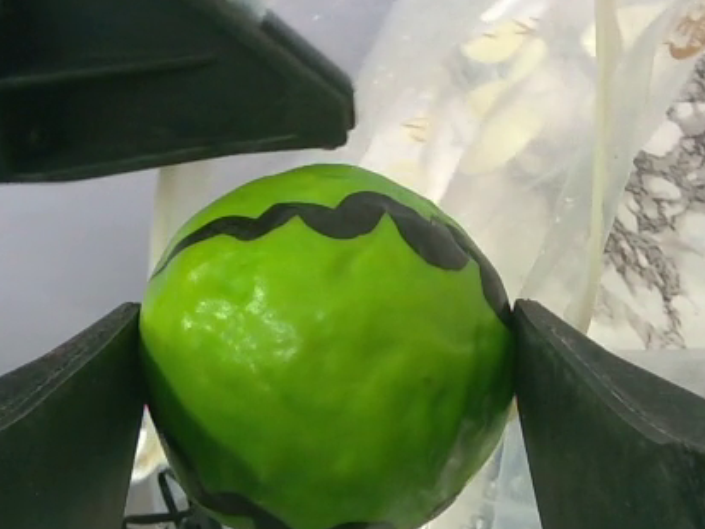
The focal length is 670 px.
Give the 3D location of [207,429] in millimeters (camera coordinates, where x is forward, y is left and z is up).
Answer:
(118, 25, -28)

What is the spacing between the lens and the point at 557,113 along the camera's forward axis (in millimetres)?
419

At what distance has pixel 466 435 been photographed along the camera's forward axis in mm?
124

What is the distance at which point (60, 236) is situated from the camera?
2.052 feet

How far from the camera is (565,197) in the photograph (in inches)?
15.09

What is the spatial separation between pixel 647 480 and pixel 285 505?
6.4 cm

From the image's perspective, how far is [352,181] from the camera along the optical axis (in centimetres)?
13.2

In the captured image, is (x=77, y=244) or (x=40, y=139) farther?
(x=77, y=244)

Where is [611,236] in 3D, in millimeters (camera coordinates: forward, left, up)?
(352, -138, 15)

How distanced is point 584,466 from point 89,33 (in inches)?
5.16

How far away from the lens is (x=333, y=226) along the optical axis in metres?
0.12

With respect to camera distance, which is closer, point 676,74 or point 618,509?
point 618,509

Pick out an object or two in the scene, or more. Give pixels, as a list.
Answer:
- clear crinkly zip-top bag [530,108]

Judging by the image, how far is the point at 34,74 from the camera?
0.14 m

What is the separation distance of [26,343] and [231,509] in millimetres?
619

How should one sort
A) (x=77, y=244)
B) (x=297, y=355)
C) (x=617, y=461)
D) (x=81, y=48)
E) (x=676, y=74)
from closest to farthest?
(x=617, y=461) → (x=297, y=355) → (x=81, y=48) → (x=676, y=74) → (x=77, y=244)

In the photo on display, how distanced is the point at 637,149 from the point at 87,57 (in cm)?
30.2

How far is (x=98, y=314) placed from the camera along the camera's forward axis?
2.216ft
